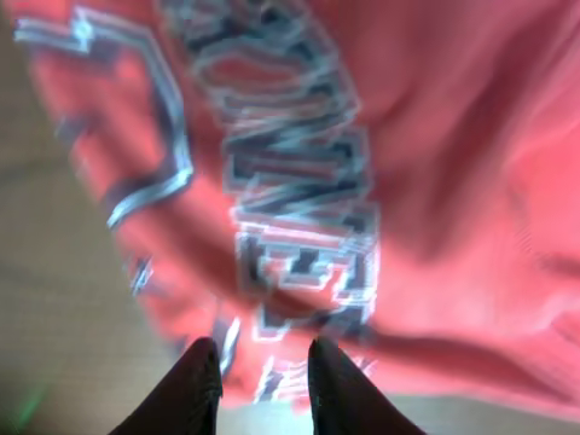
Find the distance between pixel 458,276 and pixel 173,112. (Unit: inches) It's about 5.4 inches.
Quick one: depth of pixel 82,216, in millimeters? 173 millimeters or so.
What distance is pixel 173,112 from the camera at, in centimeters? Its depth is about 15.0 centimeters.
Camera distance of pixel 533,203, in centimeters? It's about 16.6 centimeters away.
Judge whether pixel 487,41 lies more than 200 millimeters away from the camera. no
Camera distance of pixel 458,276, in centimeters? Roughly 17.4 centimeters.
